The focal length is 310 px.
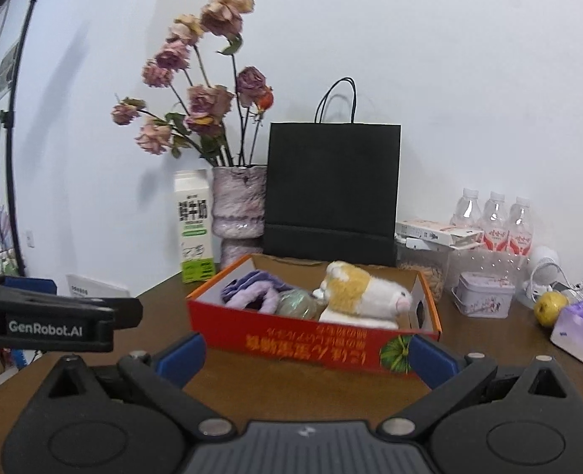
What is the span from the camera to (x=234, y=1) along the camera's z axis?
361 millimetres

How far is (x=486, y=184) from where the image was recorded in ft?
1.852

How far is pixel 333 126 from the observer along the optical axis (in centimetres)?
54.4

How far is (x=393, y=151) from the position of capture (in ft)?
1.649

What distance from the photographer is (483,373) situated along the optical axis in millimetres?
68

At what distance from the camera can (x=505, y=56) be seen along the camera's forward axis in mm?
479

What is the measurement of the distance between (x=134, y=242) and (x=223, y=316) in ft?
2.189

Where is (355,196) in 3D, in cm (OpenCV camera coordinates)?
(11.5, -7.3, 55.0)

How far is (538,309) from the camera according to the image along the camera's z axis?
0.431m

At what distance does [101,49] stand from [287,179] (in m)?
0.902

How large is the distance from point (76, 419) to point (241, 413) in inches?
11.22

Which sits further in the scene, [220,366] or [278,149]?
[278,149]

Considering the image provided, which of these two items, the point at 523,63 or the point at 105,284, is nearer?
the point at 523,63

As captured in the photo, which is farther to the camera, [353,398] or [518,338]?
[518,338]

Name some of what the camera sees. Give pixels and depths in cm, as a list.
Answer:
- purple cloth (251, 293): 43.3 cm
- shiny greenish ball (297, 305): 44.8 cm
- yellow-and-white plush toy (362, 295): 37.9 cm
- red cardboard box (308, 339): 36.3 cm

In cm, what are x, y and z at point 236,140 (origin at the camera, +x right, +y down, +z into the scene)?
(-13.0, -22.8, 70.6)

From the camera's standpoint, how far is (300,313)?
1.476ft

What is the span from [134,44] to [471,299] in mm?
1135
